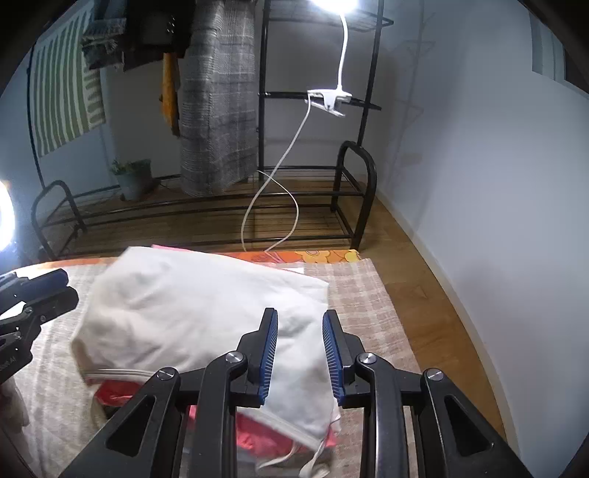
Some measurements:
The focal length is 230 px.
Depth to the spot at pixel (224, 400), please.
54 mm
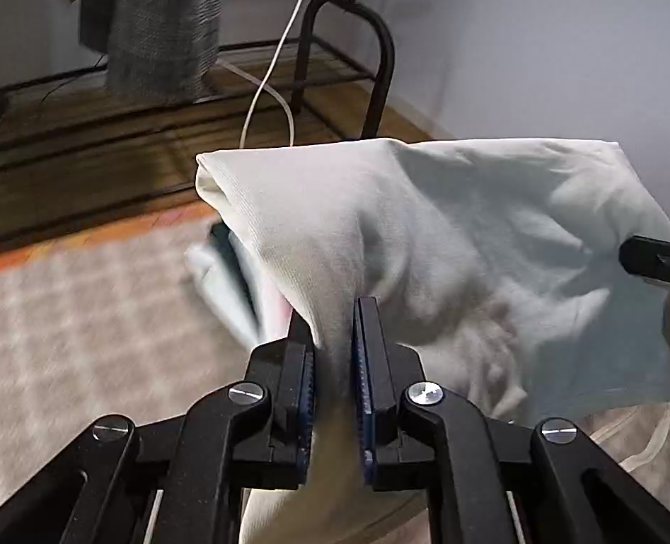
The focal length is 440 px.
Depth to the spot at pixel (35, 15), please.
807 mm
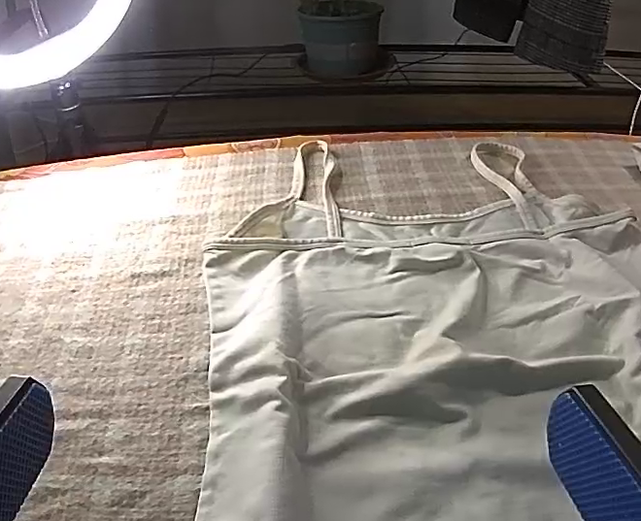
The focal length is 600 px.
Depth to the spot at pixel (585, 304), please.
398 mm
